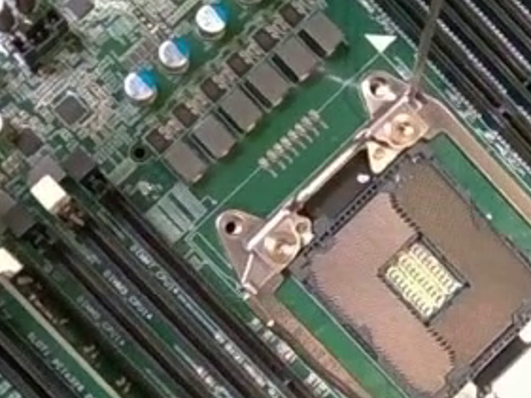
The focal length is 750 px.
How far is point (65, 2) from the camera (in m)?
0.20
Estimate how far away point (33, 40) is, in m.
0.20
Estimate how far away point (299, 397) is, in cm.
20.1
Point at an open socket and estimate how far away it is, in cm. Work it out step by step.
Position in the image: (431, 274)
Endpoints: (329, 370), (525, 189)
Span in the image = √((525 − 329)² + (370 − 189)²) = 267 px
True span ≈ 7.6 cm
Depth = focal length × true span ÷ span in the image = 750 × 7.6 ÷ 267 = 21.3 cm
